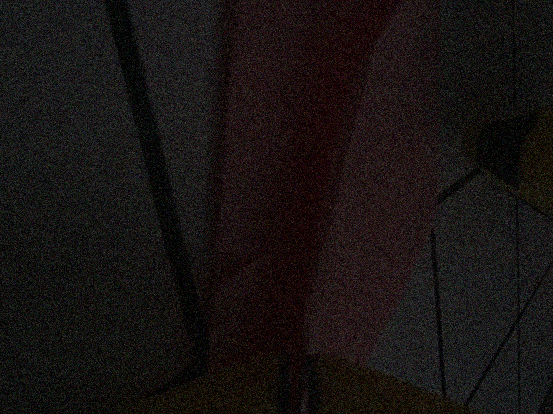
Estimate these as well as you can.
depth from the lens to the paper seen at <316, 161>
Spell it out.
ten centimetres
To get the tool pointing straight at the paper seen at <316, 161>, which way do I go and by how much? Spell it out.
right: zero centimetres / up: four centimetres
